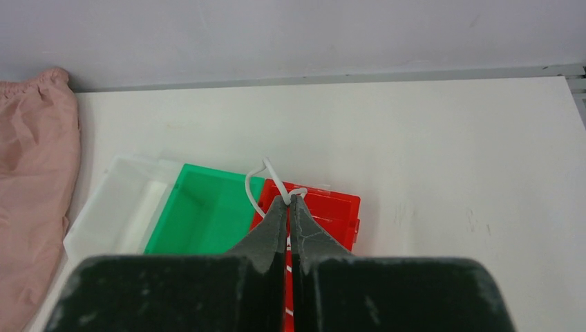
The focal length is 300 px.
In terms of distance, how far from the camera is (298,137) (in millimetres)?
495

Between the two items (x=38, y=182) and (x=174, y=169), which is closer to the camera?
(x=174, y=169)

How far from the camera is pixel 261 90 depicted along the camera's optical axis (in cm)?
55.7

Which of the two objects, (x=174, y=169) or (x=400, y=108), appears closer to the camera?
(x=174, y=169)

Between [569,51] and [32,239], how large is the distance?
89.1 cm

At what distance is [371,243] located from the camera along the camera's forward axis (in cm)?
40.0

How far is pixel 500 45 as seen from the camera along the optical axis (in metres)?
0.47

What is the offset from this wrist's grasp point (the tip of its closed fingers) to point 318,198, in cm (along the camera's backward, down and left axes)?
(-21.8, 2.2, -3.4)

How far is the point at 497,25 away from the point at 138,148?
619mm

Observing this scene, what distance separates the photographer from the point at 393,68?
1.741ft

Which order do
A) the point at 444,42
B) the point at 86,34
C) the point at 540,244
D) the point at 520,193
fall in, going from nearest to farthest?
the point at 540,244 < the point at 520,193 < the point at 444,42 < the point at 86,34

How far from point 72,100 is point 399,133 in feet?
2.00

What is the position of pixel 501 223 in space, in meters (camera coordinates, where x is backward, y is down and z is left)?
(-0.384, 0.073, -0.272)

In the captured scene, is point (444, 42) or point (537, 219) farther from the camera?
point (444, 42)

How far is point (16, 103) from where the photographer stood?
580mm

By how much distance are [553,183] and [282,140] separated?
385mm

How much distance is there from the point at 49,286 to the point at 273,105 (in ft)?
1.47

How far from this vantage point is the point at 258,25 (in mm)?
480

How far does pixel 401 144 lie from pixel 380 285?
0.46 m

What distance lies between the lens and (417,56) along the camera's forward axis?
50.3cm

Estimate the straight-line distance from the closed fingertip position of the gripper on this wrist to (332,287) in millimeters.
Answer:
118

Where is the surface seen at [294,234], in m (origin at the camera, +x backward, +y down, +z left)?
(-0.096, 0.021, -0.001)

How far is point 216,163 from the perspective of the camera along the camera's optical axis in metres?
0.50

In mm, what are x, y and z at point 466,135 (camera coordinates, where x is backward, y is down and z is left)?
(-448, -47, -263)

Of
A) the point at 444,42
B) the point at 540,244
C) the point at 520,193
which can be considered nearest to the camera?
the point at 540,244

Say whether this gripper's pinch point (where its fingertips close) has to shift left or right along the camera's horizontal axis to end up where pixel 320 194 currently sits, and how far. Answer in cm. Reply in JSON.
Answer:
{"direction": "right", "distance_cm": 3.6}

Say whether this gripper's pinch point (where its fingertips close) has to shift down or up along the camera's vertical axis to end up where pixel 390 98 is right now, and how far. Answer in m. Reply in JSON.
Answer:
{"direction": "up", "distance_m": 0.132}
